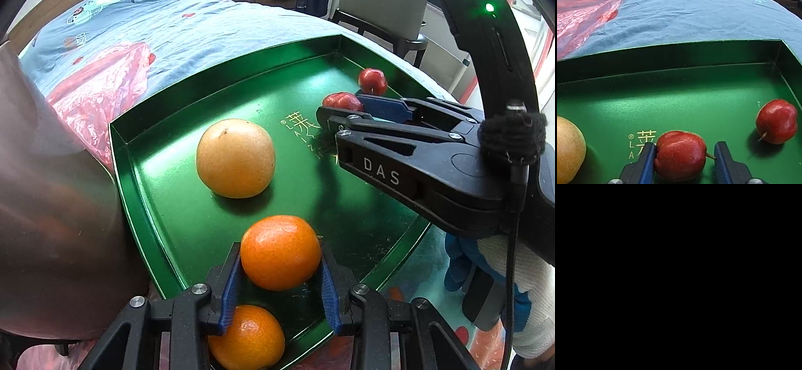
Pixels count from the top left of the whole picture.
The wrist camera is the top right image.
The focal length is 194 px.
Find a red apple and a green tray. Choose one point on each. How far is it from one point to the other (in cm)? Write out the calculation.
Red apple: pixel (679, 154), depth: about 10.5 cm
Green tray: pixel (658, 74), depth: about 19.6 cm
Offset in the image plane: about 6.0 cm
Depth offset = 19.6 - 10.5 = 9.1 cm
Straight-line distance = sqrt(offset in the image plane^2 + depth offset^2) = sqrt(6.0^2 + 9.1^2) = 10.9 cm
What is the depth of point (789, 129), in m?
0.123
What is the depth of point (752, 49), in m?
0.194
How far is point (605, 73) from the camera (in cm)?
19.5
